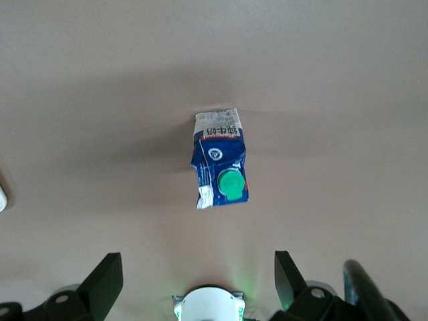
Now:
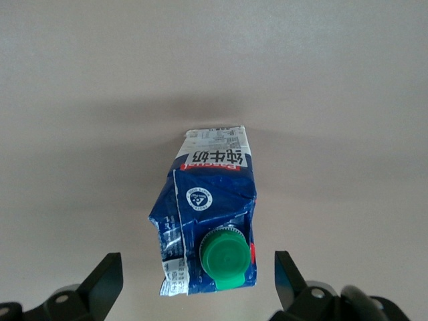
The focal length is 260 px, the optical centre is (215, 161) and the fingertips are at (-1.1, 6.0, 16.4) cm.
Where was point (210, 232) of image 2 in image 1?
[222, 171]
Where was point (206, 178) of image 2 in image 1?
[217, 143]
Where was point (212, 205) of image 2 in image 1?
[223, 157]
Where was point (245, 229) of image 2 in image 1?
[241, 169]
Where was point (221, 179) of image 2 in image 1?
[226, 143]
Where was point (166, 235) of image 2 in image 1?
[200, 172]
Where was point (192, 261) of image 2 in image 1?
[214, 187]
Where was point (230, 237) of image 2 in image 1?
[233, 173]
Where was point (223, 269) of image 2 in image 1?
[231, 190]
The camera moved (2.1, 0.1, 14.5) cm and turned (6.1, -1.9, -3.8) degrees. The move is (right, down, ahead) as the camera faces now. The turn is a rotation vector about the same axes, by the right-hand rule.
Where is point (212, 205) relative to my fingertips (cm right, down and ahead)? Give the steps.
Match in image 1: (223, 157)
Lens distortion: small
Without the rotation = (223, 157) rotated by (-6.1, 1.9, 3.8) degrees = (231, 186)
Parallax in x = 231 - 212 = 19 px
Pixels from centre = 231 - 215 = 16 px
Depth = (focal length * move right - pixels from centre * move ahead) / parallax = (260 * 2.1 - 16 * 14.5) / 19 = (546 - 232) / 19 = 314 / 19 = 16.5 cm
Right of the camera = (x - centre x) * depth / focal length = (212 - 215) * 16.5 / 260 = -0.2 cm
Down from the camera = (y - centre y) * depth / focal length = (205 - 161) * 16.5 / 260 = 2.8 cm
From the fingertips = (right, down, depth) - fingertips = (-0.2, 2.8, 16.5) - (-1.1, 6.0, 16.4) = (0.9, -3.2, 0.1) cm
Would the fingertips close on that exact spot? no
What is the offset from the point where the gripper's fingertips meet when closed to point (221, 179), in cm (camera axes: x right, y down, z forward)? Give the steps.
Match in image 1: (226, 143)
Lens distortion: small
Without the rotation = (226, 143) rotated by (-6.1, 1.9, 3.8) degrees = (235, 172)
Parallax in x = 235 - 221 = 14 px
Pixels from centre = 235 - 215 = 20 px
Depth = (focal length * move right - pixels from centre * move ahead) / parallax = (260 * 2.1 - 20 * 14.5) / 14 = (546 - 290) / 14 = 256 / 14 = 18.3 cm
Right of the camera = (x - centre x) * depth / focal length = (221 - 215) * 18.3 / 260 = 0.4 cm
Down from the camera = (y - centre y) * depth / focal length = (179 - 161) * 18.3 / 260 = 1.3 cm
From the fingertips = (right, down, depth) - fingertips = (0.4, 1.3, 18.3) - (-1.1, 6.0, 16.4) = (1.5, -4.7, 1.9) cm
Would the fingertips close on that exact spot? no
